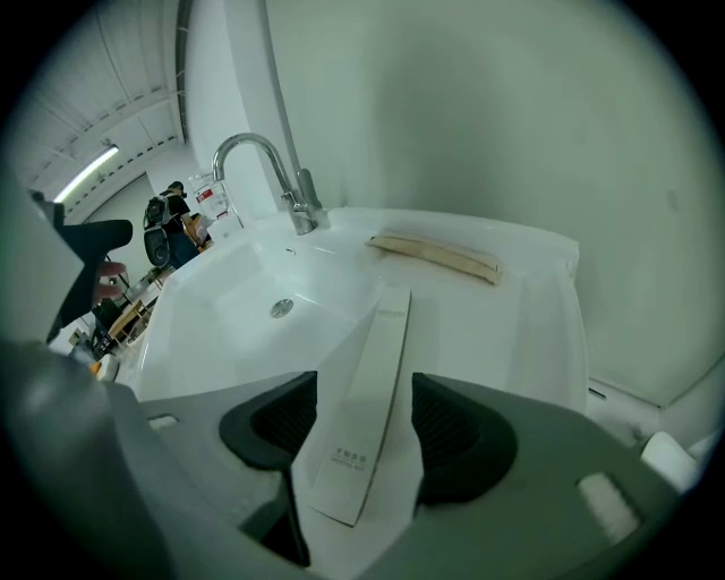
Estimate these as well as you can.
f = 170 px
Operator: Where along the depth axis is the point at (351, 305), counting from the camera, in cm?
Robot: 31.3 centimeters
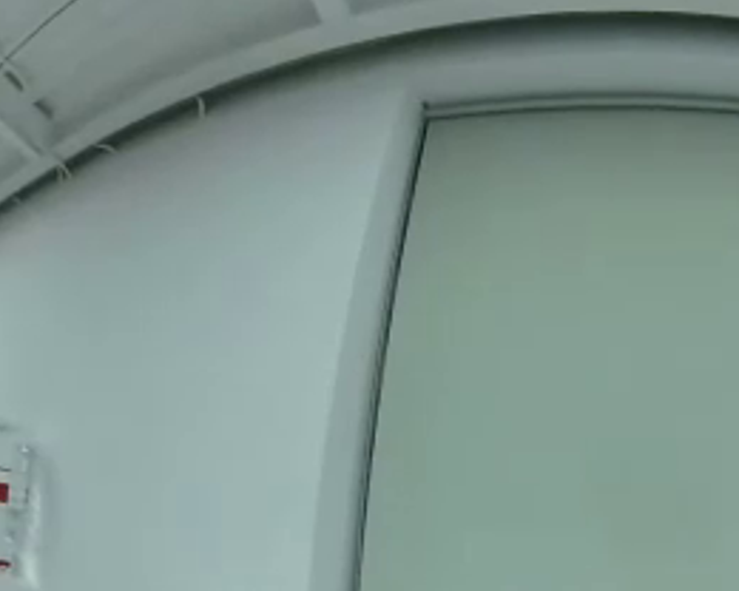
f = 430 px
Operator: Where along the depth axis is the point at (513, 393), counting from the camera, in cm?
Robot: 90.7 centimeters
